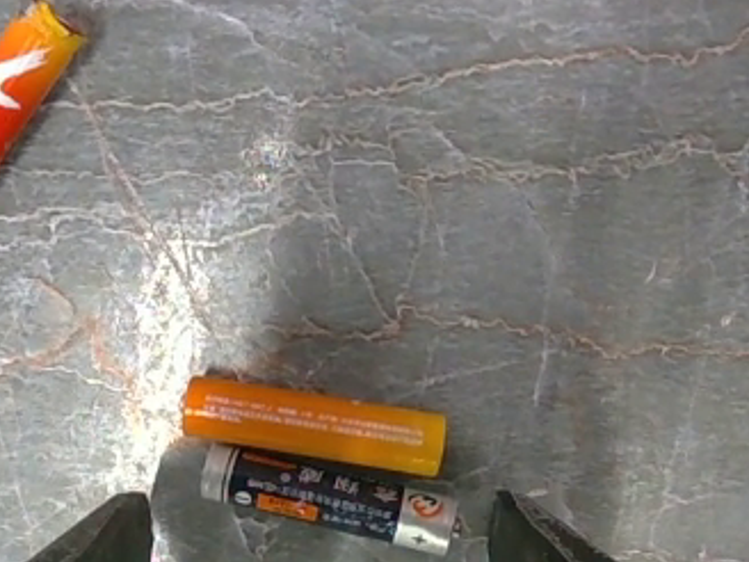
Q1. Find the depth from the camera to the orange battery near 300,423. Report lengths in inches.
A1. around 5.7in

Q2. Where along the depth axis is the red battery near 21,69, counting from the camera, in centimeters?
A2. around 13.7cm

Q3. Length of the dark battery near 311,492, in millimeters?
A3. around 42mm

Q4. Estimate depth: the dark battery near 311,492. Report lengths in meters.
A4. around 0.146m

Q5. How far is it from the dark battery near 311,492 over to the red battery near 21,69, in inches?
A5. around 3.2in

